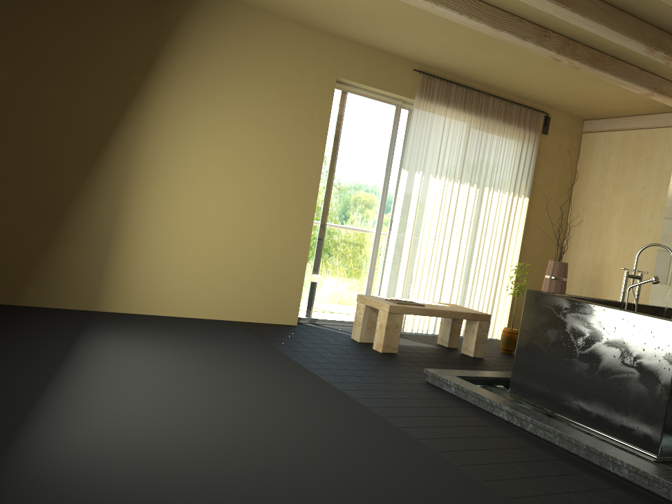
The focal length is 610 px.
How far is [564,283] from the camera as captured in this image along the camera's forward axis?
20.2 ft

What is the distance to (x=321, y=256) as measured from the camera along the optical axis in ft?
19.4

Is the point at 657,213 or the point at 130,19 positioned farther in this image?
the point at 657,213

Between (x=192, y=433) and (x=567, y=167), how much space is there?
5.88 meters

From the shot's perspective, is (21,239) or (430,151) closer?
(21,239)

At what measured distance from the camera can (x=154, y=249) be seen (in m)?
4.98

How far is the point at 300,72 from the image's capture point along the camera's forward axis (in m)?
5.42

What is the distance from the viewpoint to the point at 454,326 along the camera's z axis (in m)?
5.80

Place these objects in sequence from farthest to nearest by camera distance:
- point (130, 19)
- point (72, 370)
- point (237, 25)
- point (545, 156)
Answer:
point (545, 156)
point (237, 25)
point (130, 19)
point (72, 370)

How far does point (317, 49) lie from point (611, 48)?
2.42 meters

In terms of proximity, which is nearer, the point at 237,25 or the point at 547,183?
the point at 237,25

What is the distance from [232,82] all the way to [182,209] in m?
1.14

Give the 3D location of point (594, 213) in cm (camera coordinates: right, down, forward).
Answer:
(290, -44, 691)

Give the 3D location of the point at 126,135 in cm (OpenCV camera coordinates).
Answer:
(-164, -91, 478)

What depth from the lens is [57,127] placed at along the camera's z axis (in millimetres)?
4543

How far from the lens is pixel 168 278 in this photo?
16.6 feet

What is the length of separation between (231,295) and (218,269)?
26 cm

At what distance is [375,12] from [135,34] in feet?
6.14

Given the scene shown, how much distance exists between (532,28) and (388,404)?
9.54 ft

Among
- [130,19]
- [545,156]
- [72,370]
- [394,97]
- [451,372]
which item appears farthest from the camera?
[545,156]

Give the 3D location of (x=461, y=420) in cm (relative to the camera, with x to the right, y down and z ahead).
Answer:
(70, 94, 342)

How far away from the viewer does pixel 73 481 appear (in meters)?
1.99

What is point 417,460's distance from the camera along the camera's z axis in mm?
2697
